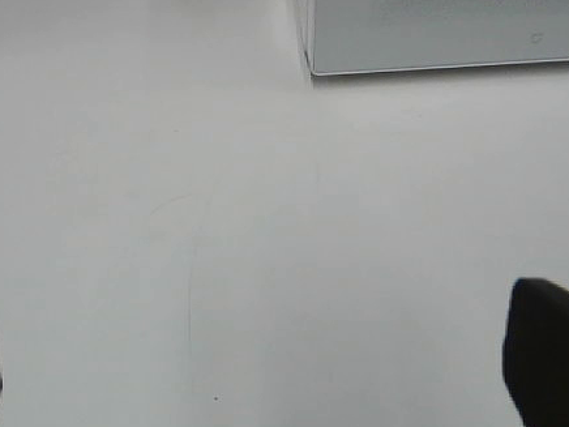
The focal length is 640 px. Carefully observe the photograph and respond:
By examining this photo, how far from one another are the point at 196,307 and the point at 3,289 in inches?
5.16

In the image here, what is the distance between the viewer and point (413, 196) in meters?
0.467

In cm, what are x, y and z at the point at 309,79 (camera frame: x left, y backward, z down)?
(-2.2, -54.6, -11.5)

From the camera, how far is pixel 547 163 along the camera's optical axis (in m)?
0.483

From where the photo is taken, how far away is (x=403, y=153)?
492 millimetres

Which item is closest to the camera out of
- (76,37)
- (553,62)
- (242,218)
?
(242,218)

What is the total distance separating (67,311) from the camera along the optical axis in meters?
0.414

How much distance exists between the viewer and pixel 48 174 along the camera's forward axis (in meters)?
0.486

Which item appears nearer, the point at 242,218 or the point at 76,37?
the point at 242,218

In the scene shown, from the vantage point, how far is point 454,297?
1.367ft

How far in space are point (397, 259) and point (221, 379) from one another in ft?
0.461

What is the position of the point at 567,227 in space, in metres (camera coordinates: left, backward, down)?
(-0.189, -0.448, 0.009)

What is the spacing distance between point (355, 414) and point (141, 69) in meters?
0.345

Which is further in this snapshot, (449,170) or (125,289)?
(449,170)

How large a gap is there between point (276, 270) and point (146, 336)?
0.093 meters

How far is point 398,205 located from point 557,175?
0.118 metres

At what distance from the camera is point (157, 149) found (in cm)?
50.0

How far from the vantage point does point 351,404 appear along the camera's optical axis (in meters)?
0.376

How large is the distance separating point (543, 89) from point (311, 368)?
0.307m

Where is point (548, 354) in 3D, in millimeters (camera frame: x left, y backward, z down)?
(-43, -110, 23)

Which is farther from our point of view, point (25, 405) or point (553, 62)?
point (553, 62)

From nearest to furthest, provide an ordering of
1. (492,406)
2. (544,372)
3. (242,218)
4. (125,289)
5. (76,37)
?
(544,372) → (492,406) → (125,289) → (242,218) → (76,37)

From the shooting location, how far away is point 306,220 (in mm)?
456
